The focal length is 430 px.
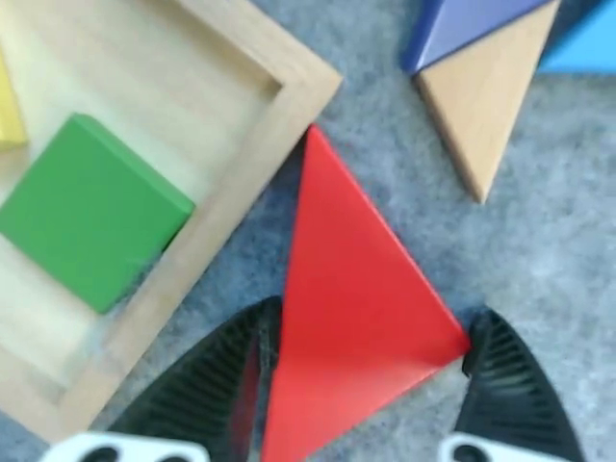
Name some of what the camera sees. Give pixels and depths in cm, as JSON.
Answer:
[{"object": "plain wood triangle", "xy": [481, 107], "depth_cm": 9.9}, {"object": "red triangle", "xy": [356, 290], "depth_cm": 10.5}]

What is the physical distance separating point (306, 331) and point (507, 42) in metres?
0.081

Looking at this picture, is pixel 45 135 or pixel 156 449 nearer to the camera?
pixel 156 449

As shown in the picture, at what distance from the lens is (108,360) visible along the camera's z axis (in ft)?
0.371

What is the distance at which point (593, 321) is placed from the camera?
115 millimetres

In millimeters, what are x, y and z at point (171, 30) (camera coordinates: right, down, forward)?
(-35, -49, 105)

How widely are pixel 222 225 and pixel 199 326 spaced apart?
3.3cm

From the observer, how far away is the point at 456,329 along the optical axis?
0.344 ft

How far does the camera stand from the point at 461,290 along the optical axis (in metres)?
0.115

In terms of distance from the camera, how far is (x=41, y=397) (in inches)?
4.52

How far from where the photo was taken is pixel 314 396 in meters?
0.111

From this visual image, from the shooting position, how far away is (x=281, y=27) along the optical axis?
0.348 ft

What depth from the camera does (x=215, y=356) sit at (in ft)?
0.316

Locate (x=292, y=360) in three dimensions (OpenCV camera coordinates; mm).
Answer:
(-7, 33, 110)

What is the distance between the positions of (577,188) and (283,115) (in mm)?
76

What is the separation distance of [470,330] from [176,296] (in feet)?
0.241

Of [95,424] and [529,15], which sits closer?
[529,15]

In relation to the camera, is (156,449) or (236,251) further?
(236,251)
